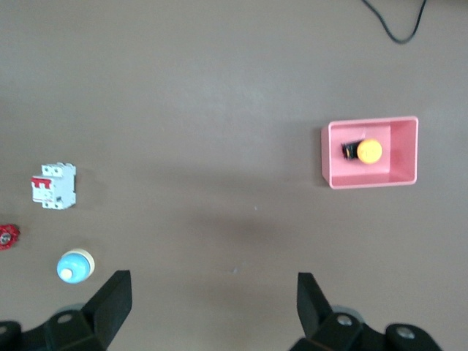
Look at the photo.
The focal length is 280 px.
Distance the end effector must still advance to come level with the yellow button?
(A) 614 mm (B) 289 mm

B

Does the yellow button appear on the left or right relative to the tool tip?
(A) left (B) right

B

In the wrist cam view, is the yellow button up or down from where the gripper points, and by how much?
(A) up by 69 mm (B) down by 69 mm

A

